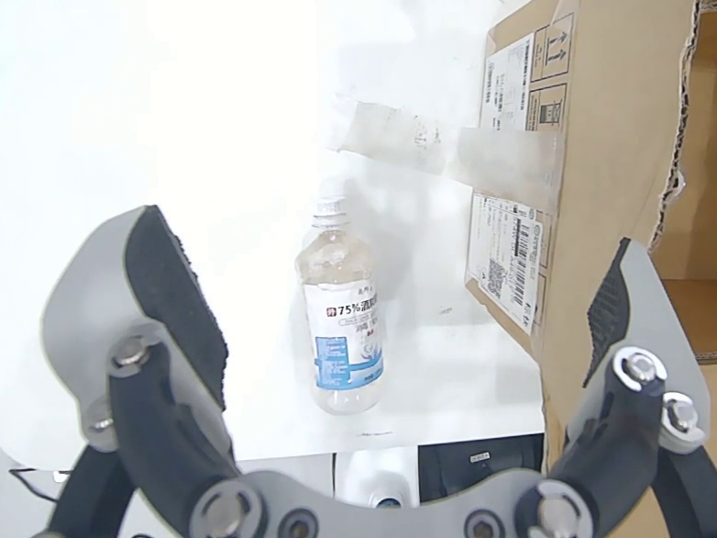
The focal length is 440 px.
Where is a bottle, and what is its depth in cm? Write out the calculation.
Location: (336, 266)
Edges: (323, 184), (355, 412)
Span in pixels = sqrt((355 - 323)^2 + (412 - 184)^2) = 230 px
True span: about 19.8 cm
Depth = focal length * true span / span in pixels = 440 * 19.8 / 230 = 37.9 cm
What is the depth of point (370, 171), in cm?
39.3
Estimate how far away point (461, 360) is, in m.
0.444
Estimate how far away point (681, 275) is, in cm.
46.0
